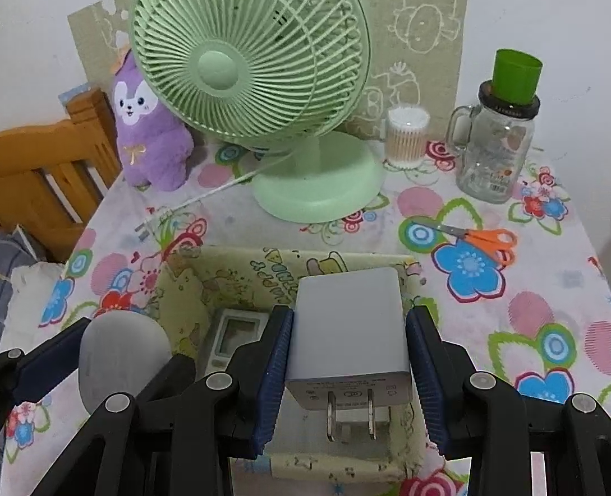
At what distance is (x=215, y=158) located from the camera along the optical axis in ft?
1.701

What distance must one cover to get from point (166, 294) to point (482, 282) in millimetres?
300

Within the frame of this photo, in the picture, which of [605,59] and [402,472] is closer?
[402,472]

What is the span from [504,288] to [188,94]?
35.6 centimetres

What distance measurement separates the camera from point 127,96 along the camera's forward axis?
1.324 ft

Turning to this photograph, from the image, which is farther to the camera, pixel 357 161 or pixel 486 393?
pixel 357 161

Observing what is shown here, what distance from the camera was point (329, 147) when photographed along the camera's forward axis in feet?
1.494

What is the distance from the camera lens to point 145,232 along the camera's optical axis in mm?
435

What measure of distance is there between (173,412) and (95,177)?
73.7cm

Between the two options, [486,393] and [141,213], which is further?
[141,213]

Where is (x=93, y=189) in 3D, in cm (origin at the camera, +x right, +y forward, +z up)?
(-46.7, 64.7, 11.7)

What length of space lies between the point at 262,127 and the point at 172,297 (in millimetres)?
158

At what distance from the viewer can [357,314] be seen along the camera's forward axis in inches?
4.47

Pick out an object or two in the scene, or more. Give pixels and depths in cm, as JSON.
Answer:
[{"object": "grey charger", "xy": [348, 327], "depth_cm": 11.0}]

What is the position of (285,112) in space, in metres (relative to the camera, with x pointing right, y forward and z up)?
(-0.017, 0.255, 0.105)

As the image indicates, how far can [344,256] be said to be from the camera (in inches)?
9.83

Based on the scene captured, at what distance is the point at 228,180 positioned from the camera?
0.478 metres

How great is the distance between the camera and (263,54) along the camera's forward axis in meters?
0.210
